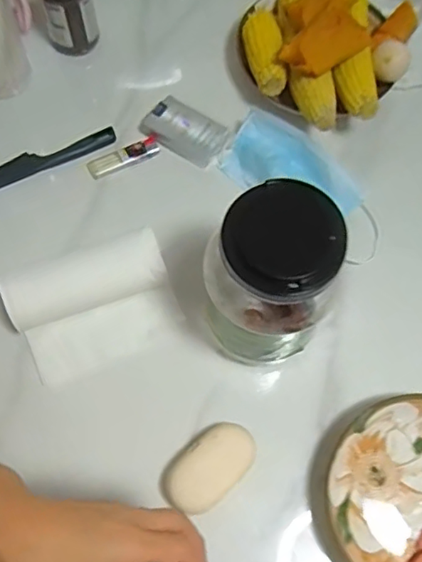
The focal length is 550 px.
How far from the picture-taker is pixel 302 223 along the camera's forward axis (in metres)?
0.422

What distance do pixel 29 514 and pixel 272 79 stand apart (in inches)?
20.36

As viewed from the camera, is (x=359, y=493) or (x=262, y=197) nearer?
(x=262, y=197)

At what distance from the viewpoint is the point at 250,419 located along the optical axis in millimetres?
541

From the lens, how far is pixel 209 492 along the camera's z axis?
0.494 m

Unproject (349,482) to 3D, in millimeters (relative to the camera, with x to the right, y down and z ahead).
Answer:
(134, 194, 510)

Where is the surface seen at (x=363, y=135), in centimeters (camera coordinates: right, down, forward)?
(18.7, -17.7, 69.0)

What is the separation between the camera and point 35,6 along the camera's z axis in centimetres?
73.7

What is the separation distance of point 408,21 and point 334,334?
1.337ft

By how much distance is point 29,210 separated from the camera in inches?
25.28

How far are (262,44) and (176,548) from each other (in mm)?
553

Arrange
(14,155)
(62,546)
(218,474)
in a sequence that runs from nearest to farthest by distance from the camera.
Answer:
(62,546)
(218,474)
(14,155)

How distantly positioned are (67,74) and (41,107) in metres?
0.060

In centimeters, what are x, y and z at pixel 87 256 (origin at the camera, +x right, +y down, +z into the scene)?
(-12.4, -2.3, 55.9)

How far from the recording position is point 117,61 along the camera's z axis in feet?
2.379

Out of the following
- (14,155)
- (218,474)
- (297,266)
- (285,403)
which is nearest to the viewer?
(297,266)

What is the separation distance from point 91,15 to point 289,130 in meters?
0.268

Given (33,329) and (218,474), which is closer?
(218,474)

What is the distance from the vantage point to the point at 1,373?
55.9cm

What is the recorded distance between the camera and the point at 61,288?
55.6cm

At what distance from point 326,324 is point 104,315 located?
0.234 m

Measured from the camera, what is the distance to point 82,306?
0.569 m

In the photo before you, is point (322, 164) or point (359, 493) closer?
point (359, 493)
